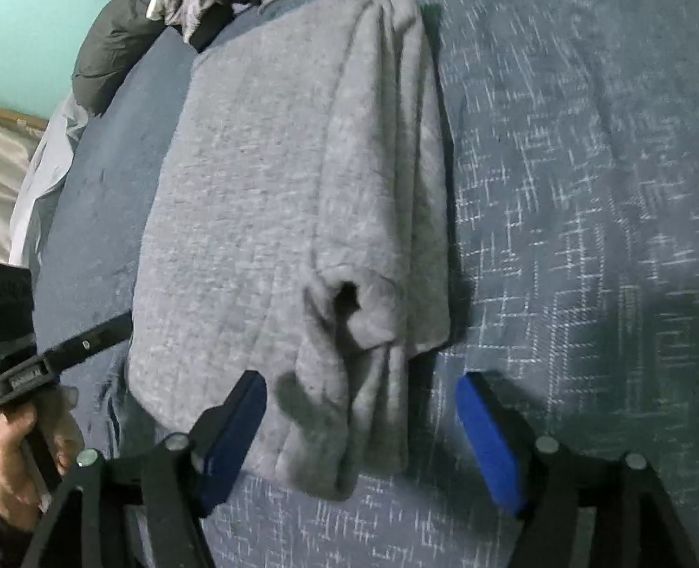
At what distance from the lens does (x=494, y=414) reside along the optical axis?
8.3cm

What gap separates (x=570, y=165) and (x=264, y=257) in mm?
147

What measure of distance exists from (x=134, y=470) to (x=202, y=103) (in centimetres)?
26.5

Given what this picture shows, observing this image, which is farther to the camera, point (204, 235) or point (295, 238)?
point (204, 235)

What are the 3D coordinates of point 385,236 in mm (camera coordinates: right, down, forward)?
(13, -17, 116)

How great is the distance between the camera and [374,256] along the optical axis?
0.11 m

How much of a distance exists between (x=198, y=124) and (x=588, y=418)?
0.30 meters

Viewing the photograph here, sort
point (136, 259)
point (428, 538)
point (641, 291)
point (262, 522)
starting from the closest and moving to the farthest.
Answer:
1. point (641, 291)
2. point (428, 538)
3. point (262, 522)
4. point (136, 259)

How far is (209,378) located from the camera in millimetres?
151

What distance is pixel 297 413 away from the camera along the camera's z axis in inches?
4.78

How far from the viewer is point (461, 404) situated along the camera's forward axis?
0.10m

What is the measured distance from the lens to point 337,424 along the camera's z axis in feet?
0.37

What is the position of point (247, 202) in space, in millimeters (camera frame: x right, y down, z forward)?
(-57, -45, 175)

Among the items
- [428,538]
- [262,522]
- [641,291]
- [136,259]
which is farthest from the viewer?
[136,259]

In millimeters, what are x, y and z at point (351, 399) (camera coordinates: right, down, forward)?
(0, 43, 119)

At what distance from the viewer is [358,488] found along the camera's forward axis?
13.1 centimetres

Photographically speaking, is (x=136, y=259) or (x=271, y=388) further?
(x=136, y=259)

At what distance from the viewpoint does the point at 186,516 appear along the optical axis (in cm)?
4.7

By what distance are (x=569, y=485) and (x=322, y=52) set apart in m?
0.23

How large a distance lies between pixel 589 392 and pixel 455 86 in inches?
6.34

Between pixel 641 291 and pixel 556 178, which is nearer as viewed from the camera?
pixel 641 291

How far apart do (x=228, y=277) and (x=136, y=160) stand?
378 mm

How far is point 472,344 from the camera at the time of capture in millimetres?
124
